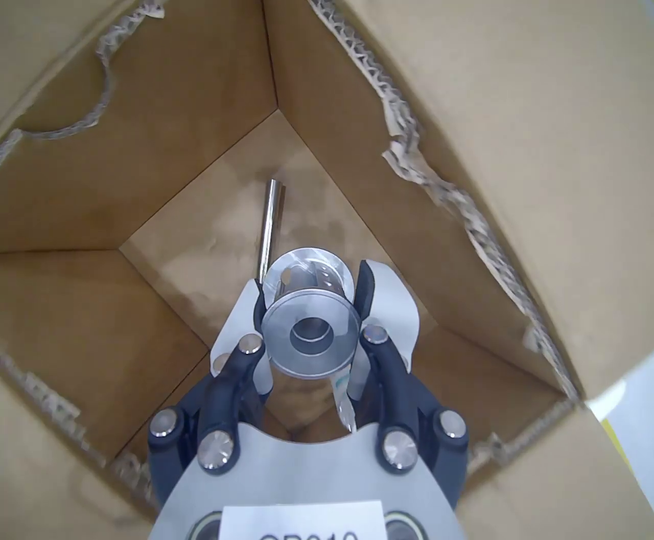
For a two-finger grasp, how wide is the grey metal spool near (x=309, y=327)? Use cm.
Approximately 3.7 cm.
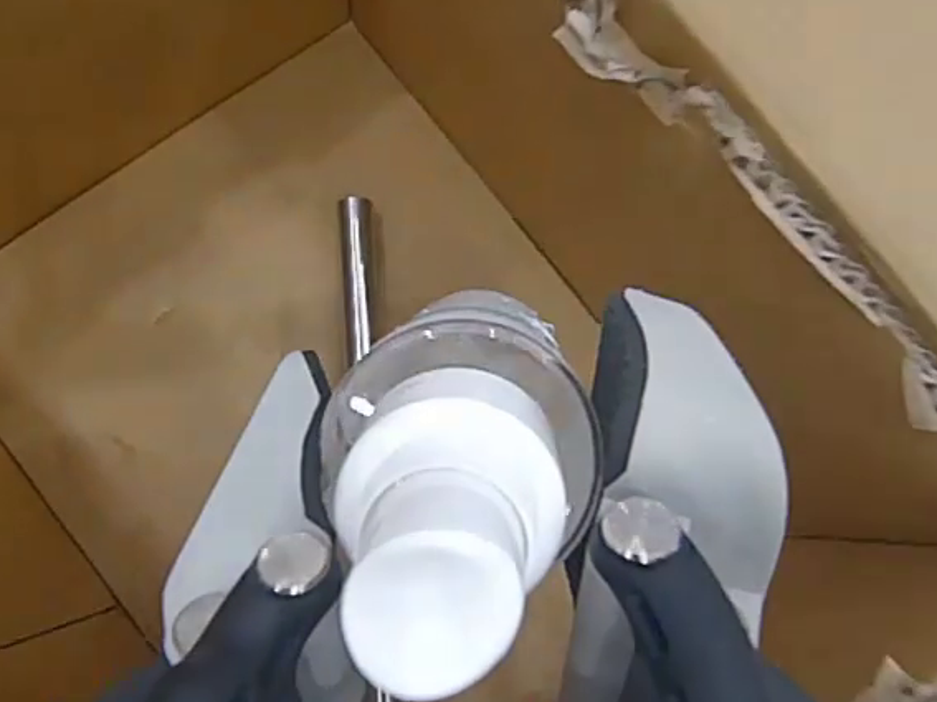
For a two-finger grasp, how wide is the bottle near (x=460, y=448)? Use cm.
Approximately 3.3 cm.
